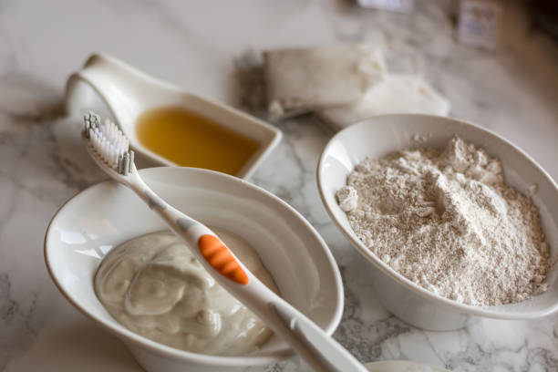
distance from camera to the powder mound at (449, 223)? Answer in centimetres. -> 34.0
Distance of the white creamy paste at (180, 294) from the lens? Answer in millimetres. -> 310
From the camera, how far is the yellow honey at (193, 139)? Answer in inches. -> 16.1
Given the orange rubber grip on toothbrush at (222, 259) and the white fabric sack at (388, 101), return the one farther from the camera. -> white fabric sack
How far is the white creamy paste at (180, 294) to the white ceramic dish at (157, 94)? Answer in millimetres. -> 148
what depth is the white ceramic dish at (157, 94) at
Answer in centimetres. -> 42.3
